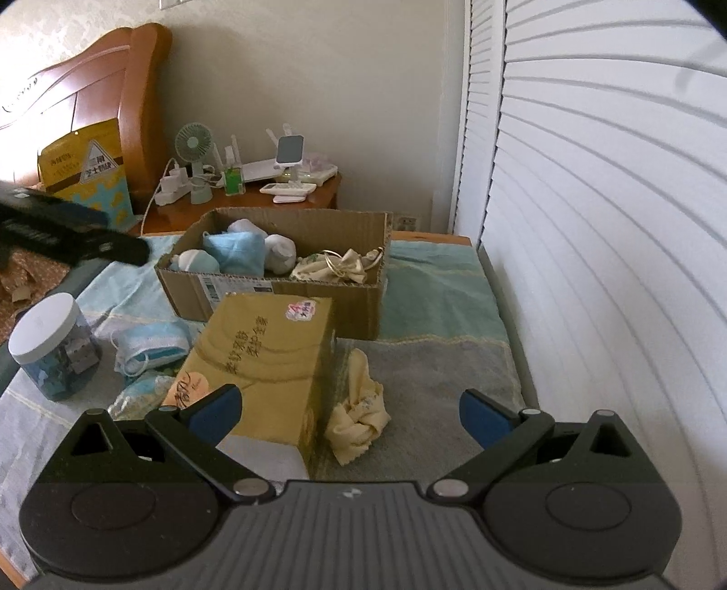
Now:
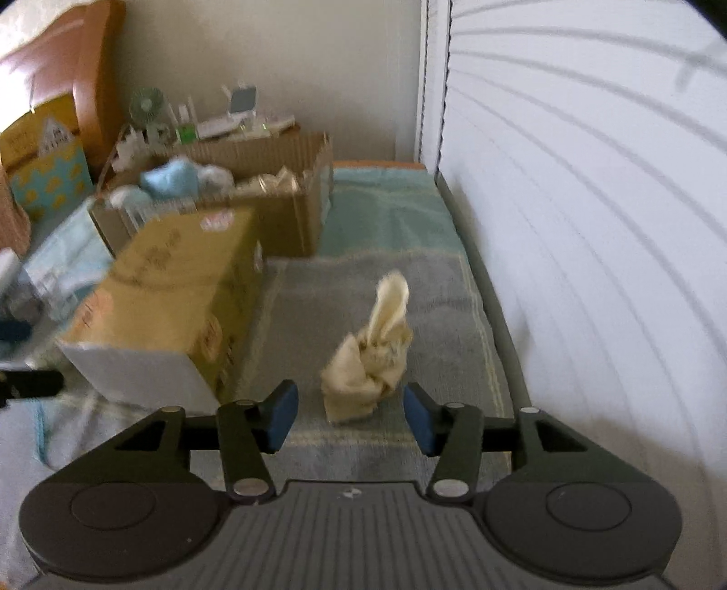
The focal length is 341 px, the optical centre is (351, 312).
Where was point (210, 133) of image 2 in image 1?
[255, 177]
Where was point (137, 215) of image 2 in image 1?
[209, 284]
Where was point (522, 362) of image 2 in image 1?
hidden
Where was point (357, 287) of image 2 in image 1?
[419, 375]
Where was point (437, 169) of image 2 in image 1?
[480, 241]
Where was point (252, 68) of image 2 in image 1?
[298, 114]
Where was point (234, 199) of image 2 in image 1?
[311, 285]
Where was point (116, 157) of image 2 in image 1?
[159, 191]
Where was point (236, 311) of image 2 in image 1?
[320, 397]
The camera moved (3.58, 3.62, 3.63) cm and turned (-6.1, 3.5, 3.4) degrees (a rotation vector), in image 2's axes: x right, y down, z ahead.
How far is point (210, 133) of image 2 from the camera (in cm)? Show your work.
Match in image 1: (255, 177)
Lens distortion: too large to triangulate
Estimated depth ~ 73.0 cm
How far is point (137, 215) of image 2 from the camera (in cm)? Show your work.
Match in image 1: (209, 284)
Lens distortion: too large to triangulate
Estimated depth ~ 24.5 cm
